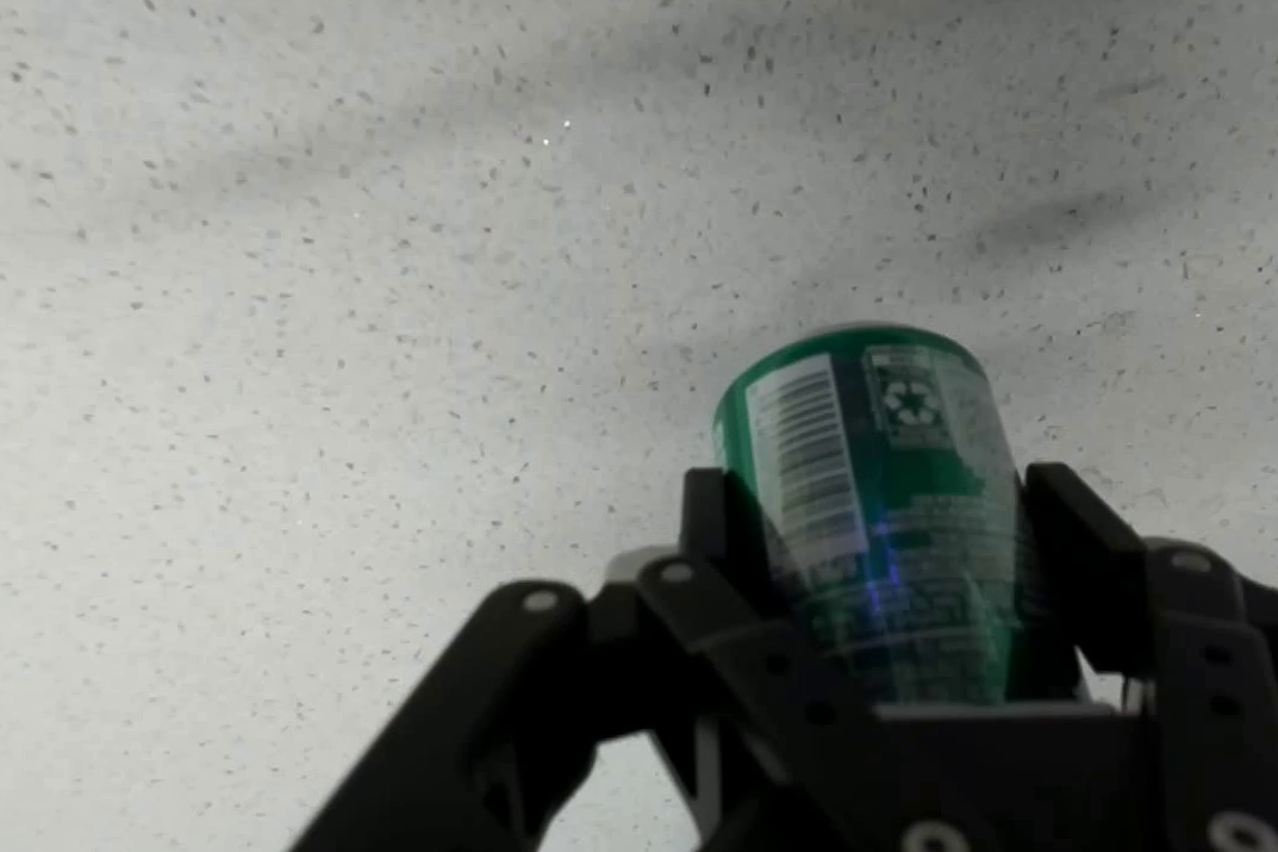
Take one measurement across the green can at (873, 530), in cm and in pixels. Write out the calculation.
Real size: about 4.3 cm
Edges: (771, 561), (1017, 487)
Apparent size = sqrt((1017 - 771)^2 + (561 - 487)^2) = 257 px
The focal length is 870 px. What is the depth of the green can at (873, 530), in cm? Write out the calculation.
Depth = focal length * real size / apparent size = 870 * 4.3 / 257 = 14.6 cm
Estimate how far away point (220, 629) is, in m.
0.311
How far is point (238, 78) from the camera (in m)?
0.211
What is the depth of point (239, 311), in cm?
24.5
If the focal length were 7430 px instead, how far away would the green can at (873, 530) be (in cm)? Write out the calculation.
Depth = focal length * real size / apparent size = 7430 * 4.3 / 257 = 124.3 cm
